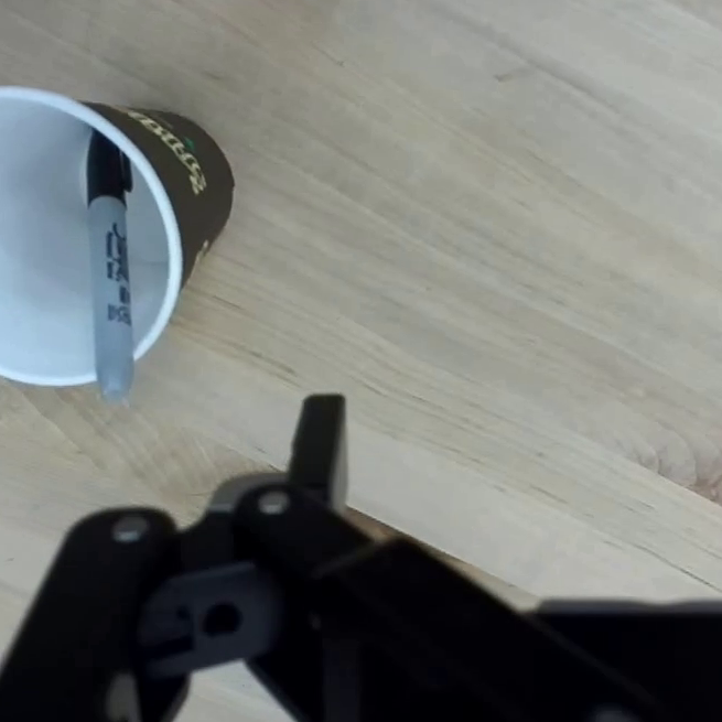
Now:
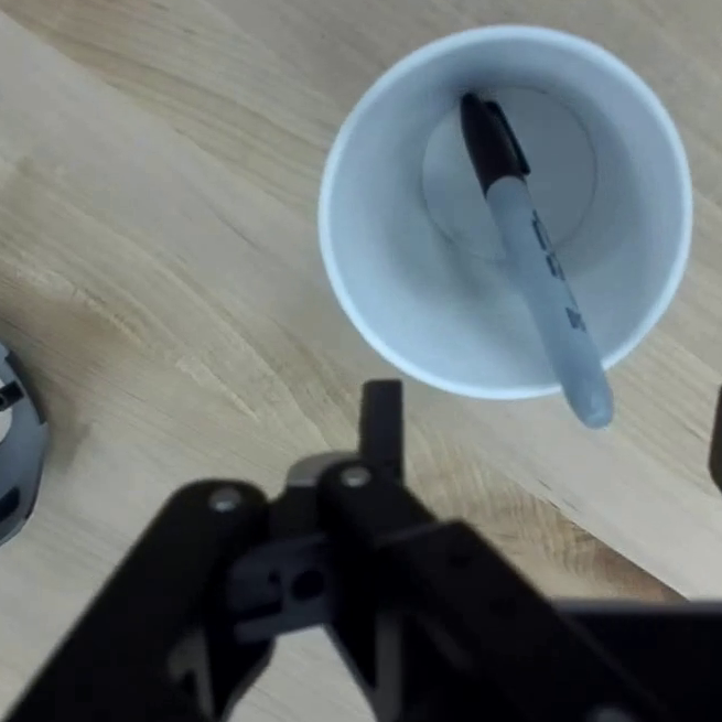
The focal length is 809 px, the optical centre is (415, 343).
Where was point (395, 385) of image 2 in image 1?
on the gripper
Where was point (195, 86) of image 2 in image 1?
out of view
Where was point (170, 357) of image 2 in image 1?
out of view
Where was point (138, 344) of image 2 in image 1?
out of view
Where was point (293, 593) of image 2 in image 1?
on the gripper
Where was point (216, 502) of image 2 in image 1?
on the gripper
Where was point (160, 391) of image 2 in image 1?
out of view
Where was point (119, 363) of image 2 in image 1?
out of view
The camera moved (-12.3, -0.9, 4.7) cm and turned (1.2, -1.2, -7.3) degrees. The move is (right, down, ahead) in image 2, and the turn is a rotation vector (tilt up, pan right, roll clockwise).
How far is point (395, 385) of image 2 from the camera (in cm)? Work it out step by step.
Match in image 1: it moves with the camera, so can't triangulate
Estimated depth ~ 15.7 cm
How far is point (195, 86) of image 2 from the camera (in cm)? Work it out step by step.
Match in image 1: out of view, so can't triangulate
Estimated depth ~ 29.9 cm
